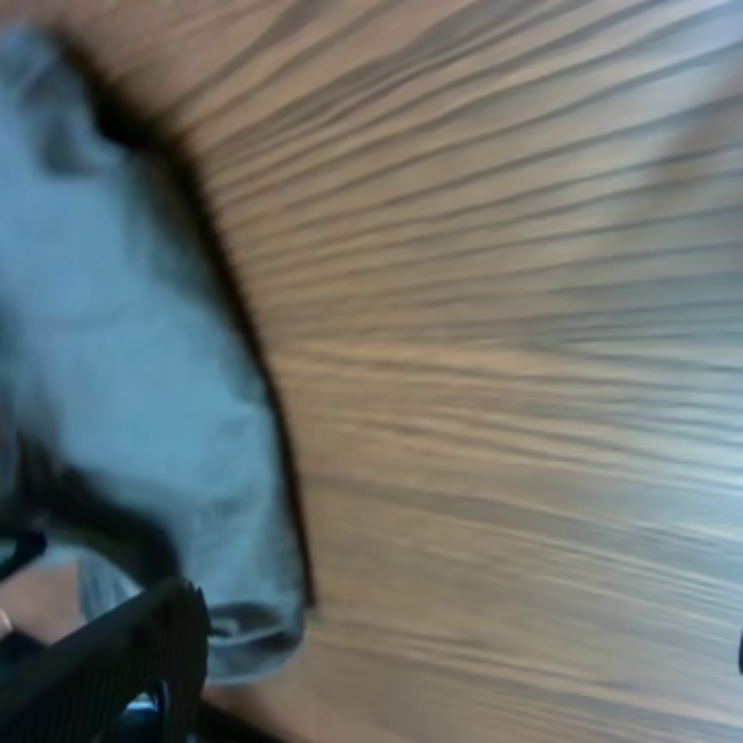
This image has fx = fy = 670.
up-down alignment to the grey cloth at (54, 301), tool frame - 0.03m down
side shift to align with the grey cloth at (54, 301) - 0.21m to the left
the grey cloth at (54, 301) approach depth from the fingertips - 0.24m
